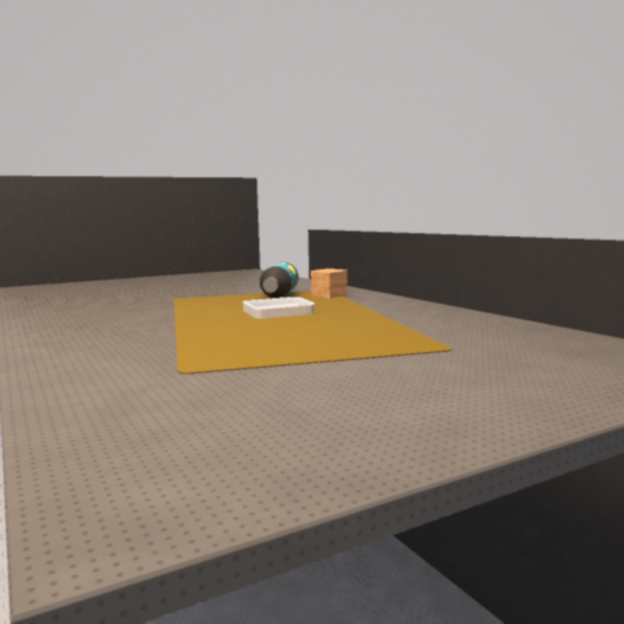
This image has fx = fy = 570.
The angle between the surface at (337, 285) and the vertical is 0 degrees.
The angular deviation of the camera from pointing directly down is 80 degrees.
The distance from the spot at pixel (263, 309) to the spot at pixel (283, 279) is 219 mm.
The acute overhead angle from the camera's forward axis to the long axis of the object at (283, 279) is 9 degrees.
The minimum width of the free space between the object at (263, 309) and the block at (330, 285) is 111 mm.
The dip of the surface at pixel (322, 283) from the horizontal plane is 90 degrees.
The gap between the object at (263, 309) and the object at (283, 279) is 70 mm.
